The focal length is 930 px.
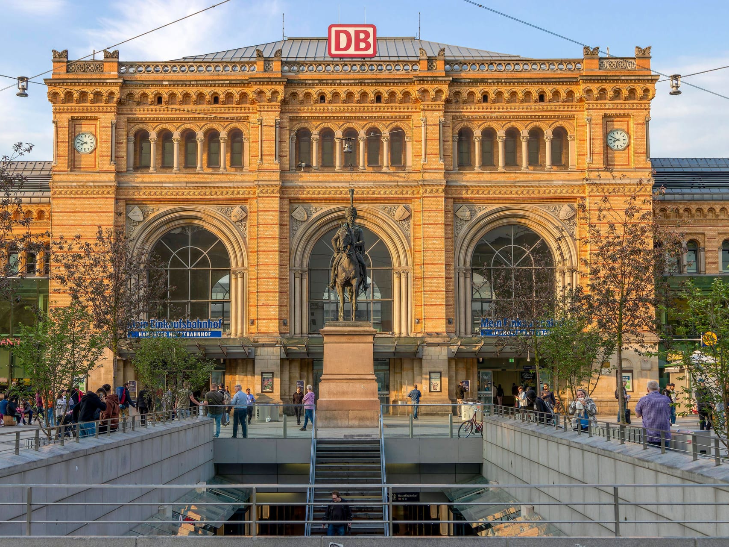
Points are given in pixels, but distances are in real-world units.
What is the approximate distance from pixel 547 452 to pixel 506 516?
3086mm

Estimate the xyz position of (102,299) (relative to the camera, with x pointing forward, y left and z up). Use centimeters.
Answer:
(3137, 884, -87)

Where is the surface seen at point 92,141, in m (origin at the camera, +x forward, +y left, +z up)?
(43.82, 12.81, 6.21)

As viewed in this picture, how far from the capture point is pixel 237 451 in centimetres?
2730

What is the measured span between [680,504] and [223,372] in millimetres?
33648

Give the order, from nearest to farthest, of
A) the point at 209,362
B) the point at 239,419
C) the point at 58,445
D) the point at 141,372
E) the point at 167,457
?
the point at 58,445, the point at 167,457, the point at 239,419, the point at 141,372, the point at 209,362

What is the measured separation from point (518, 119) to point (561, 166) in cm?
304

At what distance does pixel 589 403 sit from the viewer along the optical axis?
24.9 m

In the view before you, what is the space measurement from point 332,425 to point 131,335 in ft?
57.0

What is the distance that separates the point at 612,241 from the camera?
29.2m

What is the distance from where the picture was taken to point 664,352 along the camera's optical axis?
17235 millimetres

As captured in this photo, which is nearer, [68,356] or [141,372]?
[68,356]

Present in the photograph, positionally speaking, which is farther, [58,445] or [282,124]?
[282,124]

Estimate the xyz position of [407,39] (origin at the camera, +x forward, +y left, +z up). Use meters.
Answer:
(53.30, -2.43, 13.36)

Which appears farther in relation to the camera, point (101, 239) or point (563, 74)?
point (563, 74)

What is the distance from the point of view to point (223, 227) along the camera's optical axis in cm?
4393

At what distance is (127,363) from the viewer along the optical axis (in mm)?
42948

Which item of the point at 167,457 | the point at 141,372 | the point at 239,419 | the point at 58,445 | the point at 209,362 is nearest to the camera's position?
the point at 58,445

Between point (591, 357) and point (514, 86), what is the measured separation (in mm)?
18746

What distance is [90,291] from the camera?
31.5m

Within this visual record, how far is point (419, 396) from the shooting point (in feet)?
118

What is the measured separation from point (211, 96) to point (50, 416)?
18.8 metres

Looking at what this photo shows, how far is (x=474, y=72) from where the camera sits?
145ft
